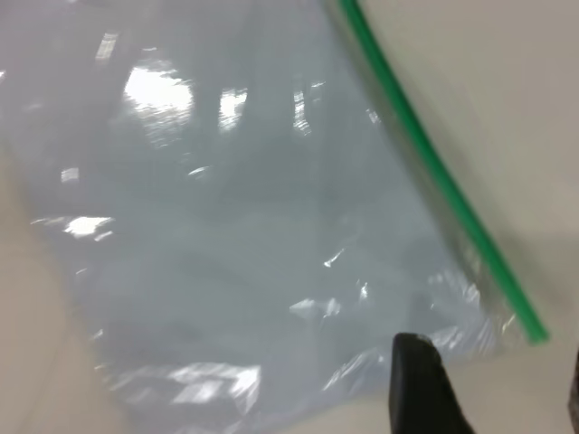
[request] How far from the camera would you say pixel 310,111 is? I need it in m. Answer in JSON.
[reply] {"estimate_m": 0.308}
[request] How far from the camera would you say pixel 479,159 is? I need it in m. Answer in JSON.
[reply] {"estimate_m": 0.290}
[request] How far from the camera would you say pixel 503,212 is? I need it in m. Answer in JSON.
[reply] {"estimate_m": 0.287}
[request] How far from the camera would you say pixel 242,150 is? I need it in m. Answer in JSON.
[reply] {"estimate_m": 0.314}
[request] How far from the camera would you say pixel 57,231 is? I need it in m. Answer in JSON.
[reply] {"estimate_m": 0.332}
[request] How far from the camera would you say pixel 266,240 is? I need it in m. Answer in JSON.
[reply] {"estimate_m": 0.310}
